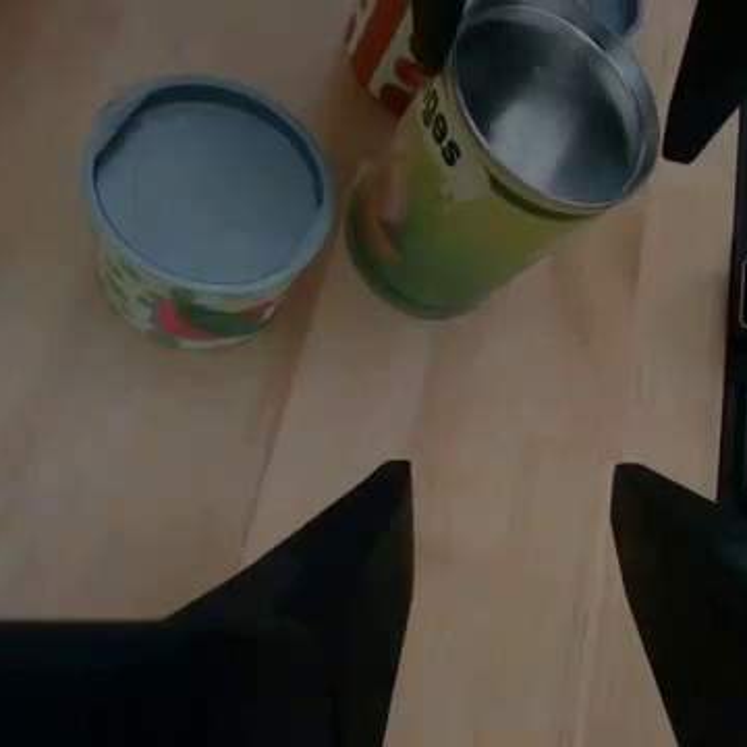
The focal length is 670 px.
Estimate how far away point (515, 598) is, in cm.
25.2
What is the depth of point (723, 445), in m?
0.314
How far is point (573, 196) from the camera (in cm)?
17.9
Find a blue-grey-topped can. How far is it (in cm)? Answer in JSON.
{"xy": [204, 167], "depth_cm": 18.6}
